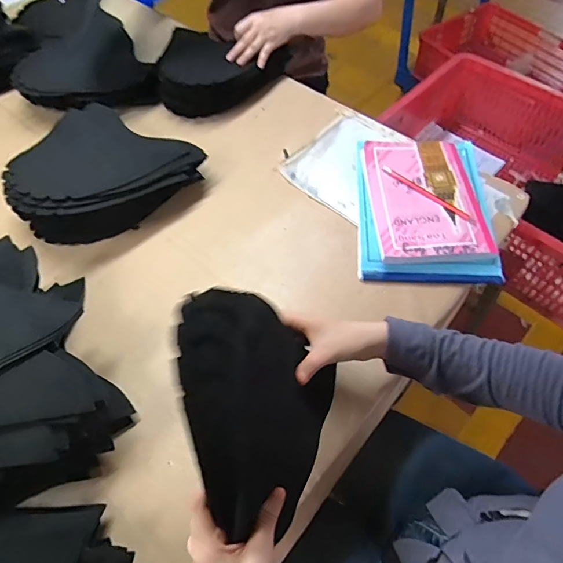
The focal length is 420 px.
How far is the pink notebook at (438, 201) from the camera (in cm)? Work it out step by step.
Endpoints: (365, 142), (497, 254)
Actual size ≈ 28.7 cm
Size in the image = √((497 - 365)² + (254 - 142)²) = 173 px
Depth = focal length · actual size / size in the image = 420 · 28.7 / 173 = 69.7 cm
